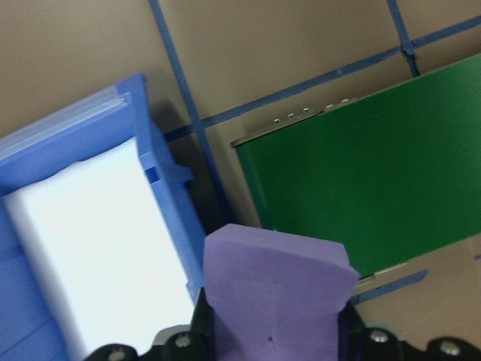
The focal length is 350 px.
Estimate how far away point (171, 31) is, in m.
0.383
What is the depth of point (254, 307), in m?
0.127
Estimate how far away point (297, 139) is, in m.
0.311
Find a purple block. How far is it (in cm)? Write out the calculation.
Pixel: (279, 287)
Endpoints: (206, 292), (352, 292)
Span in the image = 352 - 206 = 146 px
True span ≈ 5.3 cm
Distance = focal length * true span / span in the image = 350 * 5.3 / 146 = 12.7 cm
